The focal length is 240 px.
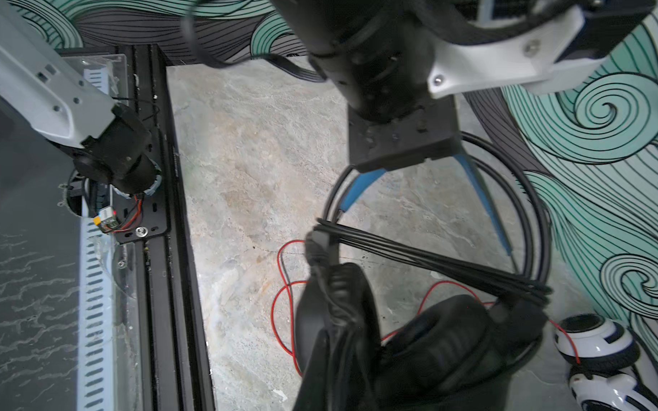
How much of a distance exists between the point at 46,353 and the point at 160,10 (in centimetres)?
57.2

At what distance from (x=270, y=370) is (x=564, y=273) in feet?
2.00

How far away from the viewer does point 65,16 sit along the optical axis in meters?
0.46

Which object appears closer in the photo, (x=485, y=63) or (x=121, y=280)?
(x=485, y=63)

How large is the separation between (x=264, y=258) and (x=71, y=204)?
314 millimetres

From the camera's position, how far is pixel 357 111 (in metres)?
0.16

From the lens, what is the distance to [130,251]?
382 millimetres

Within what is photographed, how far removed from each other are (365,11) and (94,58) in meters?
0.66

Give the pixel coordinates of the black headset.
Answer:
(437, 339)

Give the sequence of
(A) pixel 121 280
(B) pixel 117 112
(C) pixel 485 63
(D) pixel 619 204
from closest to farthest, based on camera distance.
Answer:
(C) pixel 485 63
(B) pixel 117 112
(A) pixel 121 280
(D) pixel 619 204

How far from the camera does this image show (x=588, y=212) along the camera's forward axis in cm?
48.5

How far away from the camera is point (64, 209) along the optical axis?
1.271 feet

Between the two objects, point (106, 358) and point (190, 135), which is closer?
point (106, 358)

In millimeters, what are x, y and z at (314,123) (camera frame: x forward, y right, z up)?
(539, -32, 171)

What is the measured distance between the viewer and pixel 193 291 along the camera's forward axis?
38.4 centimetres

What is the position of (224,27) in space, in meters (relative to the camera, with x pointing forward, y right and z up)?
(0.553, -0.236, 0.377)

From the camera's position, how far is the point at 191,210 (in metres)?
0.42

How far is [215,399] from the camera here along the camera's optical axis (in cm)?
33.7
